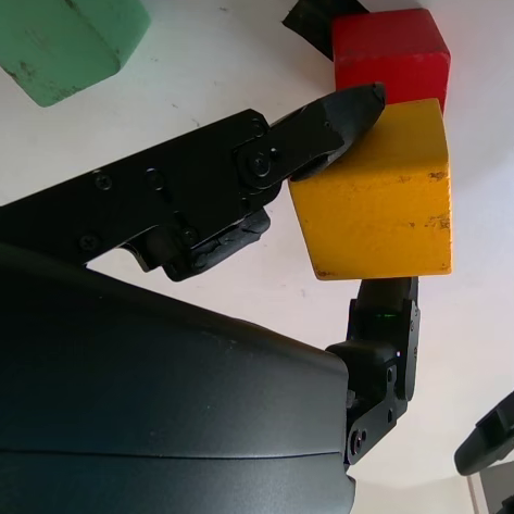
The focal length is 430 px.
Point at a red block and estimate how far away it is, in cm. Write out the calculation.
Location: (390, 57)
Edges: (334, 61), (450, 61)
Size in the image = 450 - 334 = 116 px
Actual size ≈ 4.5 cm
Depth = focal length × actual size / size in the image = 430 × 4.5 / 116 = 16.7 cm
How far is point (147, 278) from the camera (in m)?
0.349
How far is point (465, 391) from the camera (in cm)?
49.3
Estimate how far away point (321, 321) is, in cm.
39.4
